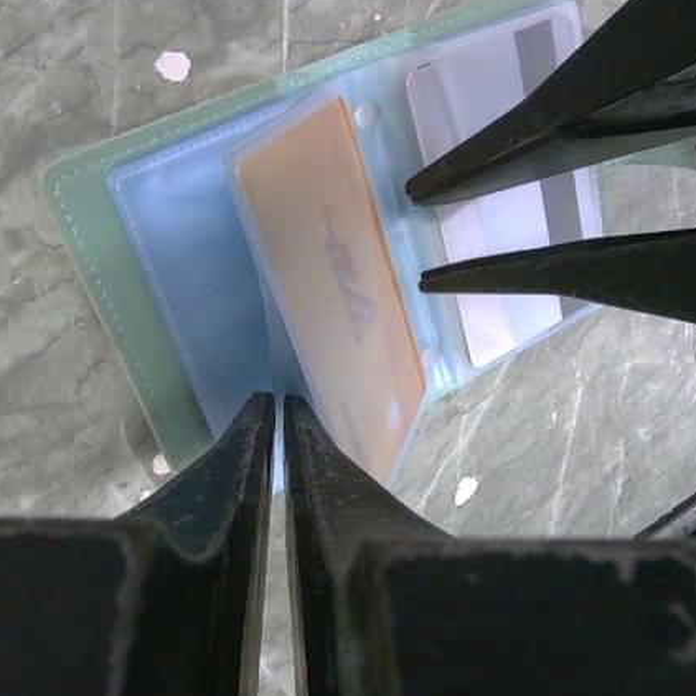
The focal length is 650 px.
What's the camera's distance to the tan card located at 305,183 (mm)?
Around 146 mm
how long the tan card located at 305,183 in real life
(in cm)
Around 9 cm
